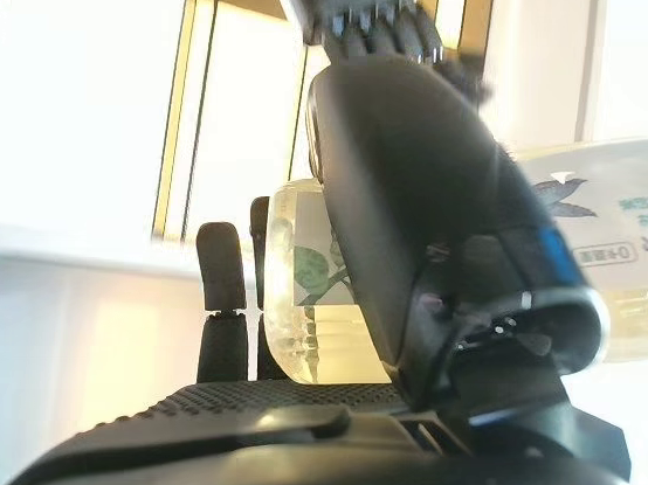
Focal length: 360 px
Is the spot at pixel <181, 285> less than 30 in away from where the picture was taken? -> yep
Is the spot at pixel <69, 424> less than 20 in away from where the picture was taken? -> yep
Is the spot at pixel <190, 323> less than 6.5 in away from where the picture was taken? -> nope
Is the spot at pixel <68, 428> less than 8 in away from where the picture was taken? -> nope
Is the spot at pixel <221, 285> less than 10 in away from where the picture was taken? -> yep
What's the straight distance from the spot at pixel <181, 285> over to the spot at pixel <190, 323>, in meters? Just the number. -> 0.031
